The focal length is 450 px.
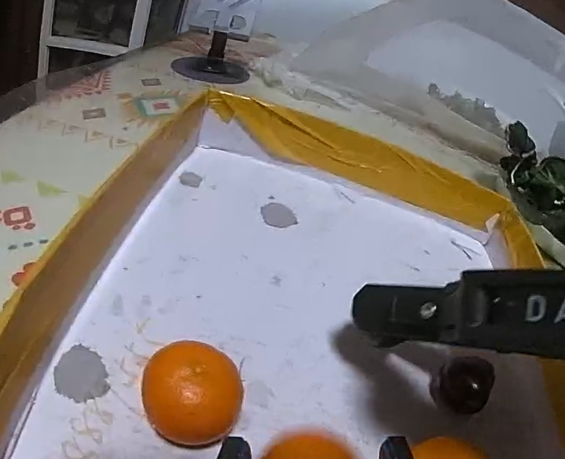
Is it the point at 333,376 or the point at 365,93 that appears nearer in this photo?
the point at 333,376

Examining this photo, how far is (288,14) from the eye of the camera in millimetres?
879

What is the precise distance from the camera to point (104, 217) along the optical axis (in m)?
0.185

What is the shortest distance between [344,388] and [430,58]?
44.7cm

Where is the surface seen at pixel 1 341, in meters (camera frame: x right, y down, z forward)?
(-0.085, 0.028, 0.113)

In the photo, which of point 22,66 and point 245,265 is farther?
point 22,66

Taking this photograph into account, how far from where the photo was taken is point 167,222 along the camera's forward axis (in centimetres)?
23.4

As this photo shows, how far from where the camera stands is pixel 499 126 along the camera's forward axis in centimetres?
56.8

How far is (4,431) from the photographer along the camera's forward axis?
11.5 cm

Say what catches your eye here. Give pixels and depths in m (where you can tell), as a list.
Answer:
- dark fruit (463, 386): 0.174 m
- small stand (226, 21): 0.410 m
- clear dome cover (452, 36)

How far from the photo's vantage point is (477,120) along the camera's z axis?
556 mm

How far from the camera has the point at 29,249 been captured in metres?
0.198

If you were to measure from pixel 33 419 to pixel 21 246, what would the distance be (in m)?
0.099

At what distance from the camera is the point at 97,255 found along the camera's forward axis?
185mm

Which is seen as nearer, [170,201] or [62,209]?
[62,209]

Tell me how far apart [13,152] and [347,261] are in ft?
0.748

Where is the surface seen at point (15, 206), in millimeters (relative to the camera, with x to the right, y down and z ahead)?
(-148, -21, 220)

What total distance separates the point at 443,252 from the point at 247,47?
0.411 meters
